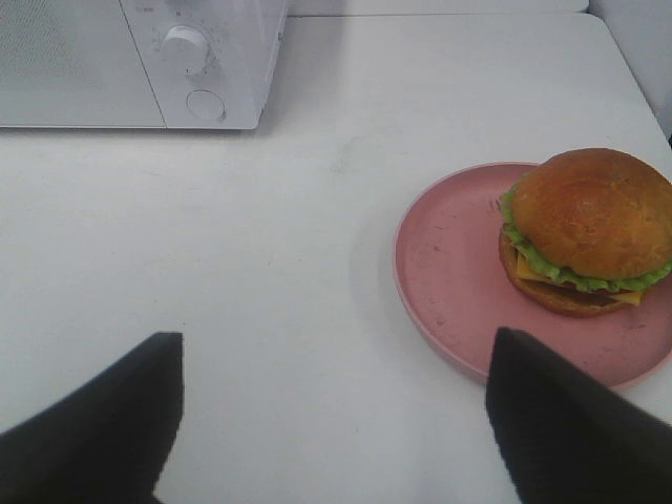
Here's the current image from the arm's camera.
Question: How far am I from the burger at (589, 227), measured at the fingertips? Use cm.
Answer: 26.0 centimetres

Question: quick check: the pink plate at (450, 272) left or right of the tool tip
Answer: right

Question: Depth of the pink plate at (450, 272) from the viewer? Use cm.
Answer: 41.9 centimetres

